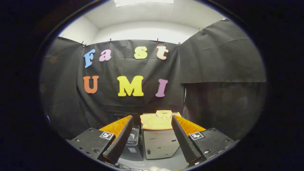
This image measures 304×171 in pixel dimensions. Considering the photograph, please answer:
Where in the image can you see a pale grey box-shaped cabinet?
[161, 144]

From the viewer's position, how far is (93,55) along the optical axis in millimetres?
827

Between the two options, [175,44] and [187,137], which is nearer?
[187,137]

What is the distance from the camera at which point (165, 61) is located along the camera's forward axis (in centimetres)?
112.6

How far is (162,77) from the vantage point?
109.9 centimetres

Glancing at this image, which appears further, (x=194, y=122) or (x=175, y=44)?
(x=175, y=44)

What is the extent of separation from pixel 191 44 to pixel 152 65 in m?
0.697

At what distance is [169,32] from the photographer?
112.8 centimetres

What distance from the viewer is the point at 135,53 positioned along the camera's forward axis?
1007mm

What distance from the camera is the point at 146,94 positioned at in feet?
3.470

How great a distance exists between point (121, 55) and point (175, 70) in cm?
85.3

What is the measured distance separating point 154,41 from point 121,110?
137.8 centimetres

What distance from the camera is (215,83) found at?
1.923 ft

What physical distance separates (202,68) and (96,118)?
1777 millimetres

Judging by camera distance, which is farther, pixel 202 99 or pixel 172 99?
pixel 172 99

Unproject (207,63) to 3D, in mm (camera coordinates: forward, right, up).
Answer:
(641, 580, 285)

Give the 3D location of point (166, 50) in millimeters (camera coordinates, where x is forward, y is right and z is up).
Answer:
(1130, 207, 687)

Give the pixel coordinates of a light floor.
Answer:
[166, 163]

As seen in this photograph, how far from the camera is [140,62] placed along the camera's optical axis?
102.8 centimetres
